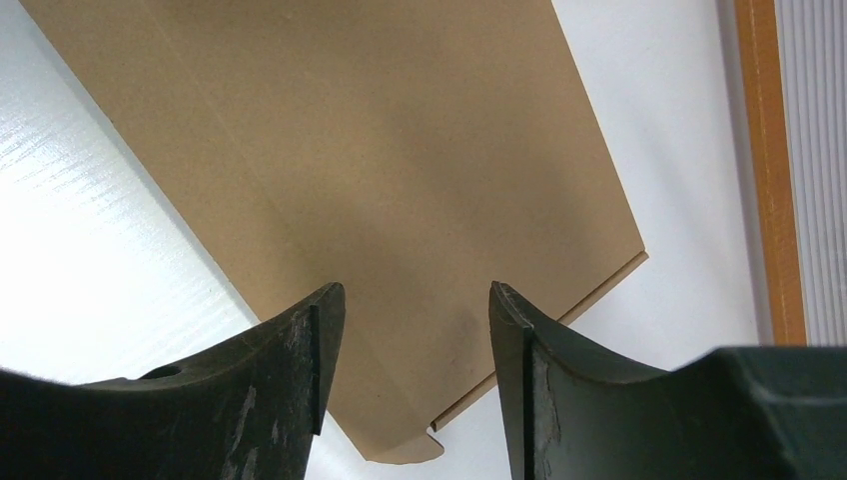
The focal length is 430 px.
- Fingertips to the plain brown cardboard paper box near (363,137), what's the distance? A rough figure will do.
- The plain brown cardboard paper box near (363,137) is located 0.06 m from the end effector's fingertips.
